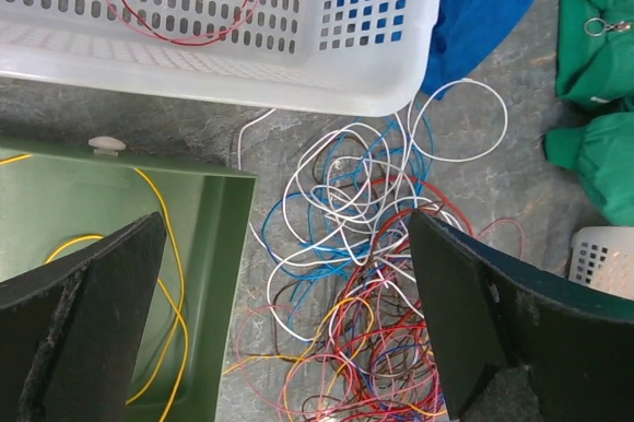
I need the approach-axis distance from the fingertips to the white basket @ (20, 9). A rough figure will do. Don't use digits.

Sixteen centimetres.

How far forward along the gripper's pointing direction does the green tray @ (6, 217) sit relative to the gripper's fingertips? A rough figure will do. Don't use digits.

Seven centimetres.

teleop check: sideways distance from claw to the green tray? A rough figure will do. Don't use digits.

Left: eighteen centimetres.

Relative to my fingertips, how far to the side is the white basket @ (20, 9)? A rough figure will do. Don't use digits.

Left: sixteen centimetres.

